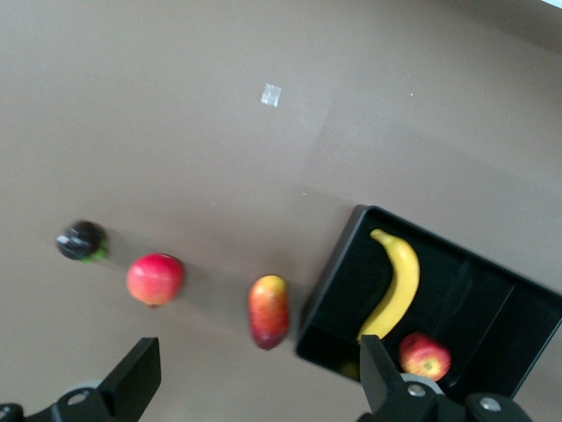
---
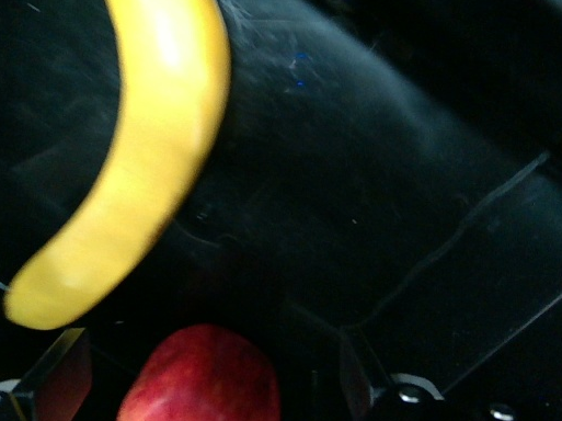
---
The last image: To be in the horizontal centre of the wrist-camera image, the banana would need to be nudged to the right.
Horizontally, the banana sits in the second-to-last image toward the right.
